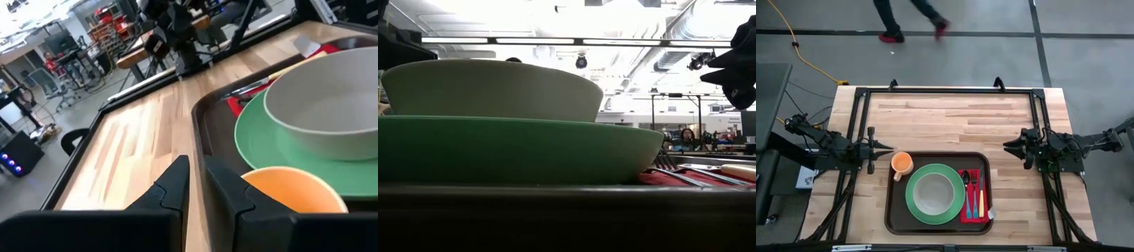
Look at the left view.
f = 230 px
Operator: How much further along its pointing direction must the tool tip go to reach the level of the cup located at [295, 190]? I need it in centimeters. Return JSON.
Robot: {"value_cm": 6.1}
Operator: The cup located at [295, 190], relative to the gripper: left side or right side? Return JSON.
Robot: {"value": "right"}
